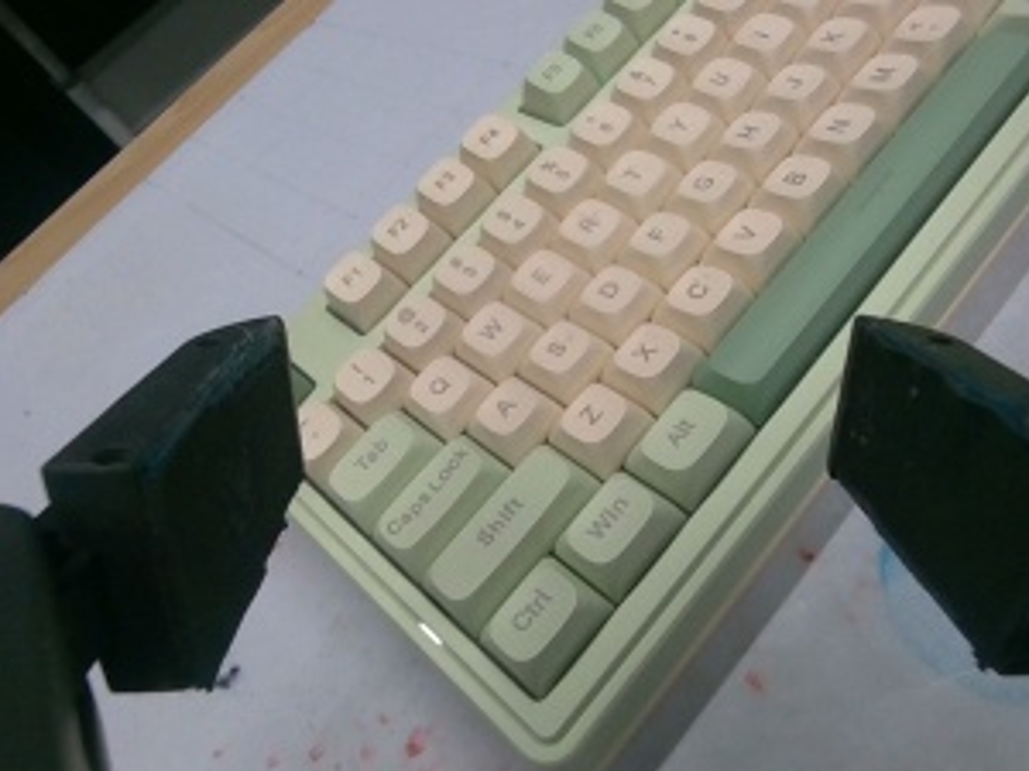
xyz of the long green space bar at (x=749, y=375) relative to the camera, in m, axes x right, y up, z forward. (0.045, 0.008, 0.152)
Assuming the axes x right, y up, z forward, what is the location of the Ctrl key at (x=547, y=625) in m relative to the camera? (0.003, -0.040, 0.140)
